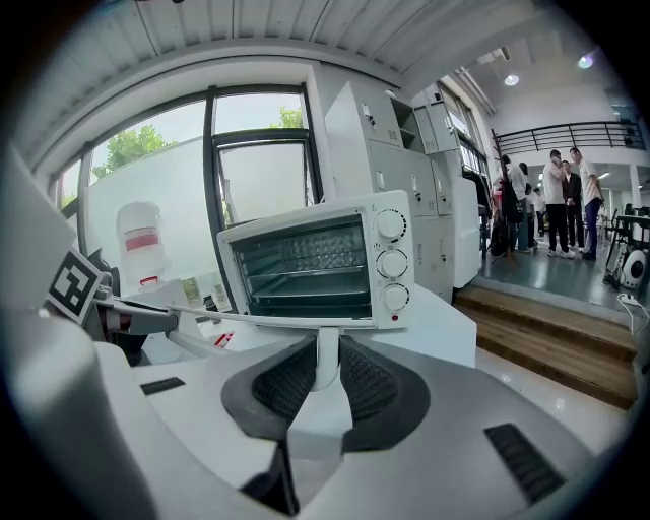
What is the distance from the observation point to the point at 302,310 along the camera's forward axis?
363 millimetres

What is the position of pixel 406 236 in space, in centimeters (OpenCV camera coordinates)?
(12.8, -4.1, 22.9)

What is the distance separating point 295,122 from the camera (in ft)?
3.94

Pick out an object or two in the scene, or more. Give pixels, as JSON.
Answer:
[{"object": "handle bar", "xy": [233, 316]}]

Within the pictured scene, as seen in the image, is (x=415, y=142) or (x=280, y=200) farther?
(x=280, y=200)

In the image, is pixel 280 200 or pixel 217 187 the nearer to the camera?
pixel 217 187

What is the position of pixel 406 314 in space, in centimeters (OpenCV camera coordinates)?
(14.7, 9.7, 25.7)

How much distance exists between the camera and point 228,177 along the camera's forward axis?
1.13 metres

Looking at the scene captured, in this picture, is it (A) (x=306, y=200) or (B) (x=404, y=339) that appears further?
(A) (x=306, y=200)

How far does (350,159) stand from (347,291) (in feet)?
2.78

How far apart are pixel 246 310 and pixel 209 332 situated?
3.188 ft

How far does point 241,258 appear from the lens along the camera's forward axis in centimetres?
36.9

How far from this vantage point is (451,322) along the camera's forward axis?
10.74 inches

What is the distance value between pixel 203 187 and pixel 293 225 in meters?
1.29

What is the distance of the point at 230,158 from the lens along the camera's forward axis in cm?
108.6

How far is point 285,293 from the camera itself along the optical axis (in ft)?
1.24

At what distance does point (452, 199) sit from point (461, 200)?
0.13 metres

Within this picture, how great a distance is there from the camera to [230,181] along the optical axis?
45.13 inches
